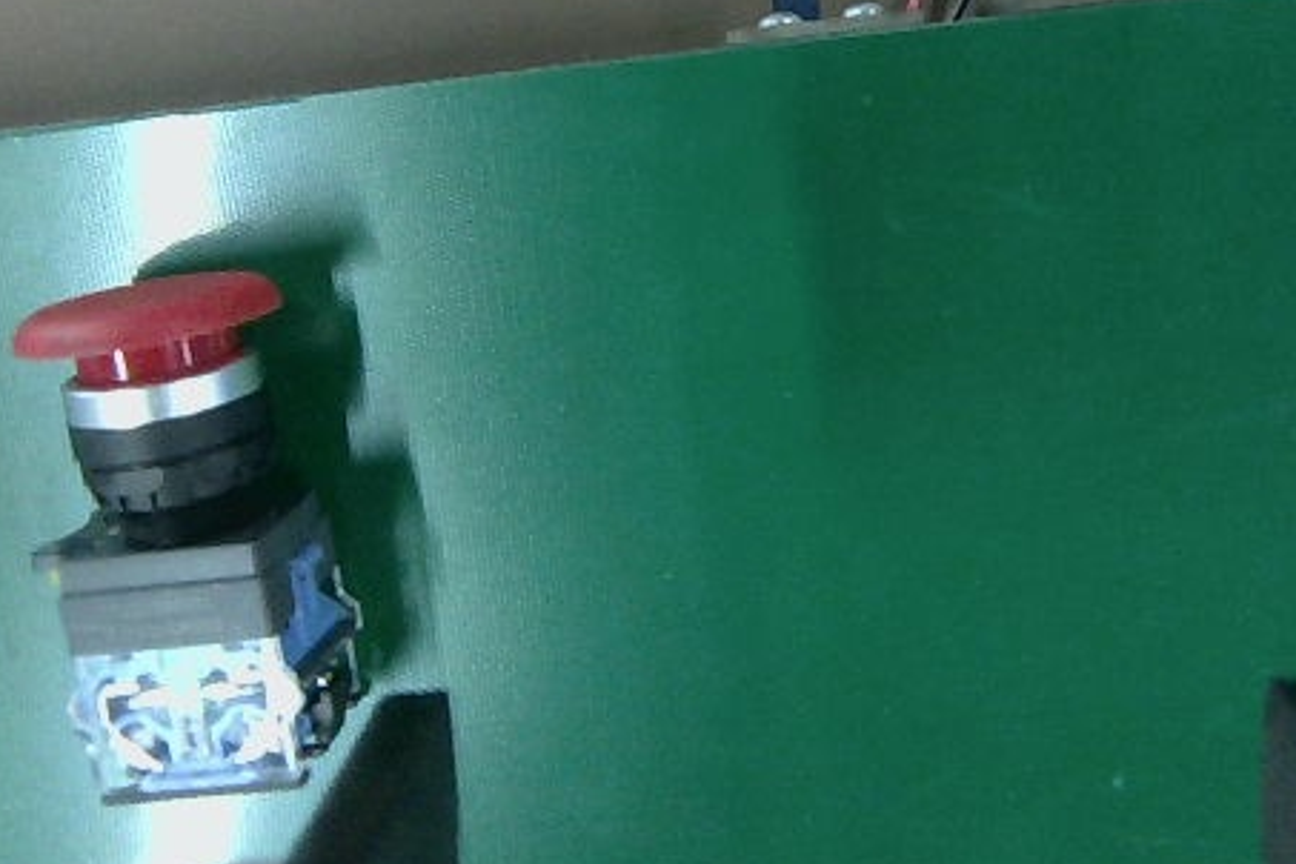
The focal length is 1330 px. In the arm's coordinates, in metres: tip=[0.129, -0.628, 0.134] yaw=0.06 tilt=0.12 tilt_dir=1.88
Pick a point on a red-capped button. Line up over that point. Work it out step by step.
Red-capped button: pixel (170, 324)
Going straight down, the gripper lands at: (835, 574)
Error right in the picture: about -0.105 m
Error up in the picture: about 0.046 m
Picture right, in the arm's axes = (cos(yaw), sin(yaw)) = (cos(0.06), sin(0.06)) = (0.998, 0.060)
Picture up, in the arm's axes = (-sin(yaw), cos(yaw)) = (-0.060, 0.998)
Move = error right * picture right + error up * picture up = -0.105 * (0.998, 0.060) + 0.046 * (-0.060, 0.998) = (-0.108, 0.040) m
Goal = tip + move = (0.129, -0.628) + (-0.108, 0.040) = (0.021, -0.588) m
Distance to move = sqrt((-0.108)^2 + 0.040^2) = 0.115 m
Lined up to begin with (within 0.02 m)? 0.115 >= 0.02, so no
